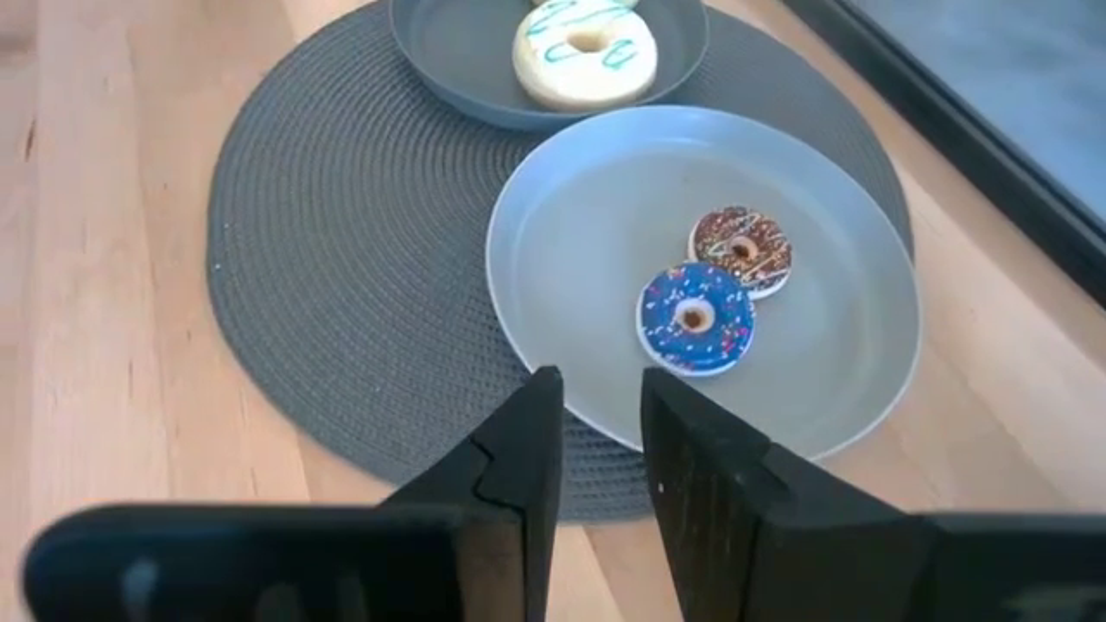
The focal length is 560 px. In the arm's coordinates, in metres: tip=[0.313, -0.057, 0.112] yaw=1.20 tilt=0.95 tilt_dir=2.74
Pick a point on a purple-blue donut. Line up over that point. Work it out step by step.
Purple-blue donut: at (697, 317)
Spot straight below the gripper: (568, 538)
Offset right in the image ≈ 0.054 m
Offset up in the image ≈ 0.083 m
Image right, in the arm's axes = (cos(yaw), sin(yaw)) = (cos(1.20), sin(1.20)) = (0.362, 0.932)
Image up, in the arm's axes = (-sin(yaw), cos(yaw)) = (-0.932, 0.362)
Move = offset right × image right + offset up × image up = 0.054 × (0.362, 0.932) + 0.083 × (-0.932, 0.362) = (-0.058, 0.080) m
New position = tip + move = (0.313, -0.057) + (-0.058, 0.080) = (0.255, 0.023) m
Length of the move = √((-0.058)² + 0.080²) = 0.099 m
Already lined up (within 0.02 m)? 0.099 ≥ 0.02, so no
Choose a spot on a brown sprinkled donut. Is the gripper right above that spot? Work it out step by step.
Brown sprinkled donut: at (738, 241)
Spot straight below the gripper: (568, 538)
Offset right in the image ≈ 0.082 m
Offset up in the image ≈ 0.128 m
Image right, in the arm's axes = (cos(yaw), sin(yaw)) = (cos(1.20), sin(1.20)) = (0.362, 0.932)
Image up, in the arm's axes = (-sin(yaw), cos(yaw)) = (-0.932, 0.362)
Move = offset right × image right + offset up × image up = 0.082 × (0.362, 0.932) + 0.128 × (-0.932, 0.362) = (-0.090, 0.123) m
New position = tip + move = (0.313, -0.057) + (-0.090, 0.123) = (0.223, 0.066) m
Length of the move = √((-0.090)² + 0.123²) = 0.152 m
Lined up (within 0.02 m)? 0.152 ≥ 0.02, so no
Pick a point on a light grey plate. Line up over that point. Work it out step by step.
Light grey plate: at (612, 189)
Spot straight below the gripper: (568, 538)
Offset right in the image ≈ 0.026 m
Offset up in the image ≈ 0.169 m
Image right, in the arm's axes = (cos(yaw), sin(yaw)) = (cos(1.20), sin(1.20)) = (0.362, 0.932)
Image up, in the arm's axes = (-sin(yaw), cos(yaw)) = (-0.932, 0.362)
Move = offset right × image right + offset up × image up = 0.026 × (0.362, 0.932) + 0.169 × (-0.932, 0.362) = (-0.148, 0.085) m
New position = tip + move = (0.313, -0.057) + (-0.148, 0.085) = (0.165, 0.028) m
Length of the move = √((-0.148)² + 0.085²) = 0.171 m
Already lined up (within 0.02 m)? 0.171 ≥ 0.02, so no
